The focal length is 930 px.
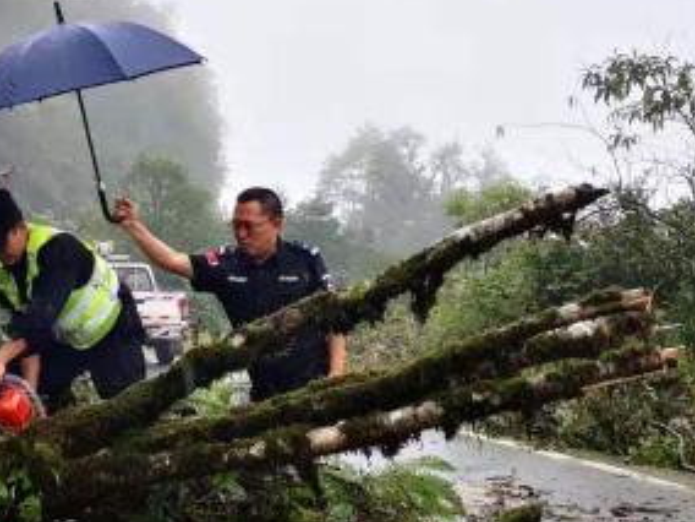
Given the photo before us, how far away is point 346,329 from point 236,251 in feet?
5.82

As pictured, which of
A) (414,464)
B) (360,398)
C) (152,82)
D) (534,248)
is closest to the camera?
(360,398)

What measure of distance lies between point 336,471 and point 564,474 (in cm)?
473

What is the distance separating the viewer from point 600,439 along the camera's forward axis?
9.71 meters

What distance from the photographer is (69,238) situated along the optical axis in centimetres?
382

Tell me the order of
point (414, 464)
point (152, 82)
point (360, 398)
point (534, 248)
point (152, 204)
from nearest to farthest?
point (360, 398), point (414, 464), point (534, 248), point (152, 204), point (152, 82)

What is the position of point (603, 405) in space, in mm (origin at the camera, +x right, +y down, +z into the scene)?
(2502, 1438, 9874)

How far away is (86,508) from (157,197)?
1530 inches

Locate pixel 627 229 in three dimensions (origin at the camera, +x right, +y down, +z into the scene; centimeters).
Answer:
(381, -45, 1367)

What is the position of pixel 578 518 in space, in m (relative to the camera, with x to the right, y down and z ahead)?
(1.39, 1.58, 6.08)

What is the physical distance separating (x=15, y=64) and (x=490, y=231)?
7.40 feet

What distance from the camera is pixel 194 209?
40559 millimetres

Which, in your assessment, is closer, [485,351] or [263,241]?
[485,351]

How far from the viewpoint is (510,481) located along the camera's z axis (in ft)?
24.6

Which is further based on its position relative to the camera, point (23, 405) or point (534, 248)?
point (534, 248)

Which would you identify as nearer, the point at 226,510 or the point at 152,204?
the point at 226,510

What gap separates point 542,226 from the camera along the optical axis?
273 cm

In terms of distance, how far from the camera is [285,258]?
4.62 meters

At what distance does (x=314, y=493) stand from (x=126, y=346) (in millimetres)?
1542

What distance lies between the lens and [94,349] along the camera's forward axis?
4.10 metres

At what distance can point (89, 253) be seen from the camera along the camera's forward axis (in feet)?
13.0

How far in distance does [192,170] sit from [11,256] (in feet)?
244

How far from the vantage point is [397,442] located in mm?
2555
